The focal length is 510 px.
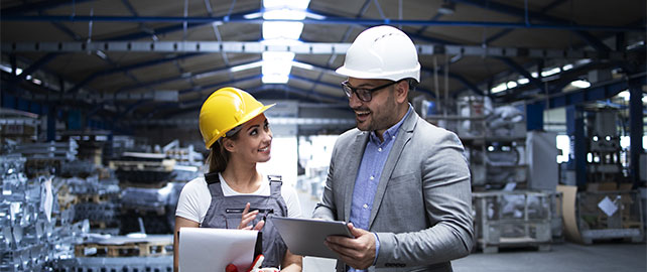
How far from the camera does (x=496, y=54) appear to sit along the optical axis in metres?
10.7

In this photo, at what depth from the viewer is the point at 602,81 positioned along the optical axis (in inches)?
407

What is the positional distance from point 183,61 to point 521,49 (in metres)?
10.8

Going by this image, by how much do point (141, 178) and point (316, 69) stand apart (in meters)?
10.9

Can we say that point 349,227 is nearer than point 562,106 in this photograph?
Yes

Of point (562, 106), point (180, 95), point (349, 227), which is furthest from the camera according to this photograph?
point (180, 95)

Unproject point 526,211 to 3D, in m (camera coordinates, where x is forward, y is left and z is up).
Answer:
(8.34, -3.32, -1.23)

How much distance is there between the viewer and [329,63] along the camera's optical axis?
1842cm

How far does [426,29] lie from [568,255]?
649 cm

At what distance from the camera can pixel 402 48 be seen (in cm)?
203

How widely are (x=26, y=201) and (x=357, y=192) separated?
3.91m

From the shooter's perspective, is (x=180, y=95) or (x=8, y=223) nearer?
(x=8, y=223)

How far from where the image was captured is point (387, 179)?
1.94m

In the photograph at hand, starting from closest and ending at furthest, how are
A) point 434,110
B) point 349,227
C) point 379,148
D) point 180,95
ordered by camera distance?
point 349,227, point 379,148, point 434,110, point 180,95

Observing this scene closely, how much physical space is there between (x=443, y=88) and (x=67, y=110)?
13.6m

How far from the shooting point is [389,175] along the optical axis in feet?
6.36

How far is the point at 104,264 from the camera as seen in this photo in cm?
560

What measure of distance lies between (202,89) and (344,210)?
21.0m

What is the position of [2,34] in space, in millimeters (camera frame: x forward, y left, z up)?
(10891, 6844, 2159)

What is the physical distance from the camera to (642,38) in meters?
10.6

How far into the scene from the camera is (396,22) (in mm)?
9625

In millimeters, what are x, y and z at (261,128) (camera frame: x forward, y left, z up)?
(2506, 304, 37)

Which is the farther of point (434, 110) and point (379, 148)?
point (434, 110)
